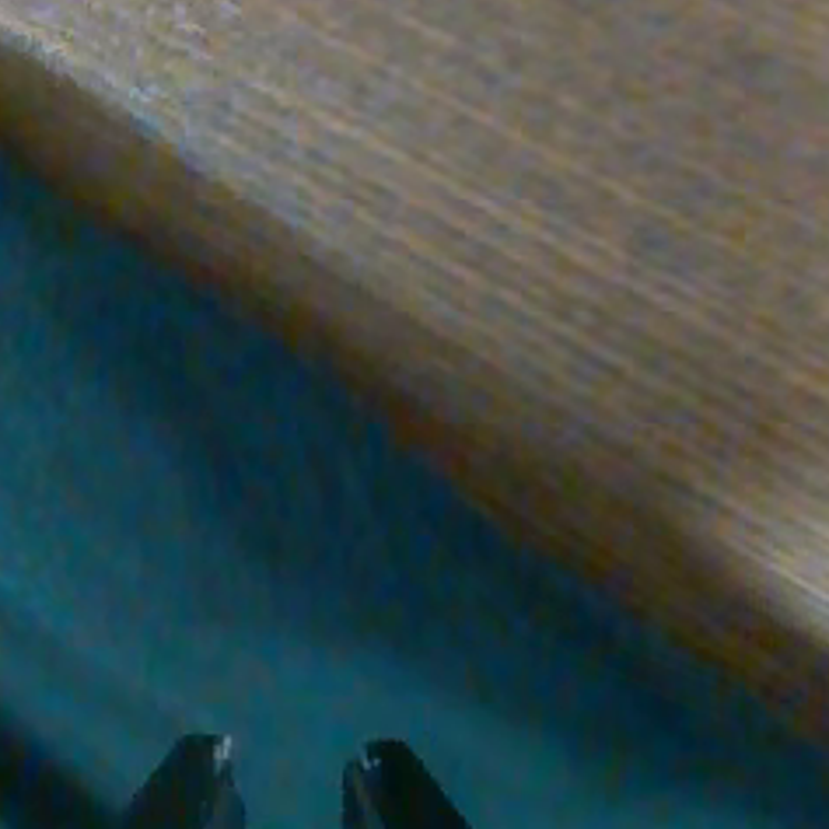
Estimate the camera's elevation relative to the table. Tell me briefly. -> It's 12.6 cm up.
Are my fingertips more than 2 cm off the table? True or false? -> True
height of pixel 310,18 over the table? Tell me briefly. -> It's 0.0 cm up.
